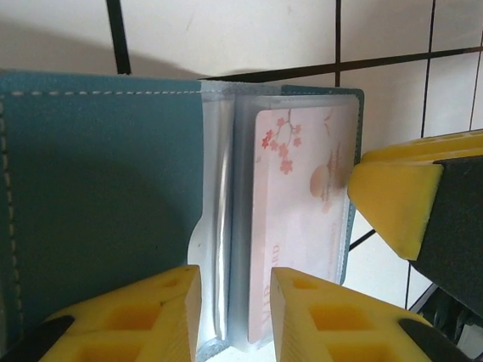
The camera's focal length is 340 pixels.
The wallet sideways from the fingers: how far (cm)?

2.8 left

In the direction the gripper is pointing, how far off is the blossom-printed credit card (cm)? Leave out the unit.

4.1

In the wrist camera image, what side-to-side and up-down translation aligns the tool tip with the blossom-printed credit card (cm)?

2.5 right and 2.4 up

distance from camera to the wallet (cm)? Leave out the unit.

7.7

